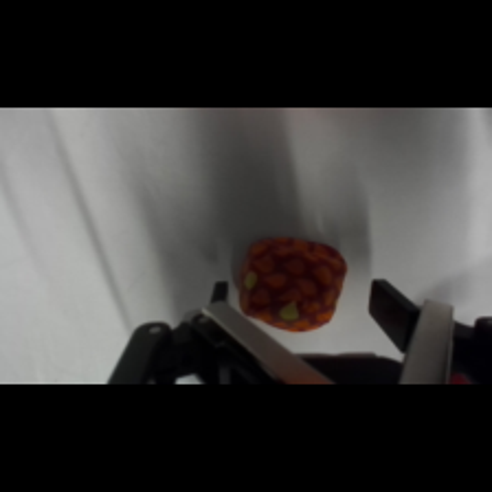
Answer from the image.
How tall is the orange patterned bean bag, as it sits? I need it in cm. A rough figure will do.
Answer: 5 centimetres.
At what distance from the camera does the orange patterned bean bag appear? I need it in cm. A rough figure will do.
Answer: 15 centimetres.
